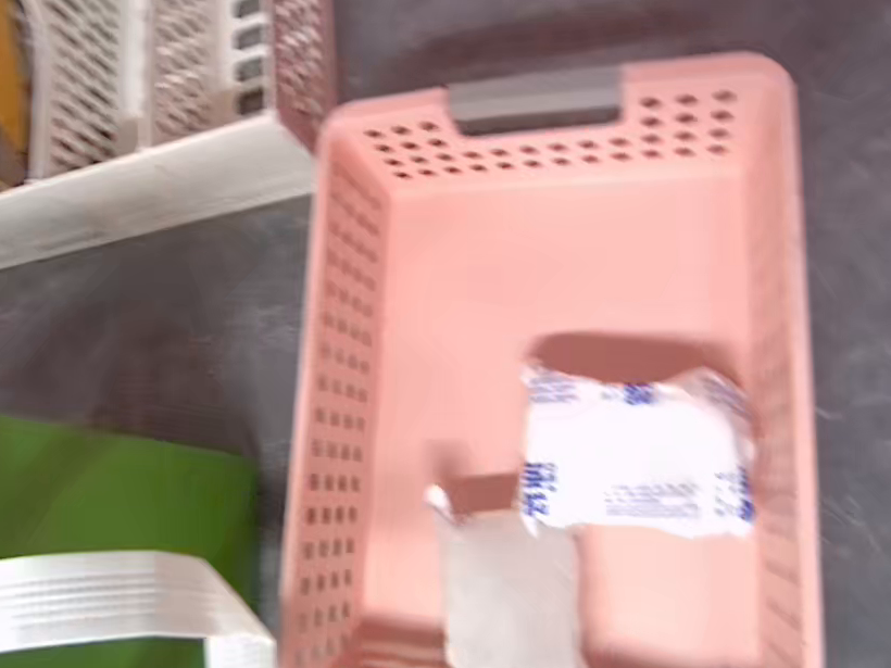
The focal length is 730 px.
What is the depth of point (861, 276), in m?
0.34
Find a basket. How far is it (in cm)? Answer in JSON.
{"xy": [504, 228], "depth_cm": 41.1}
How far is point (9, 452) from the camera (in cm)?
26.7
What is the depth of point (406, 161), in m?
0.40
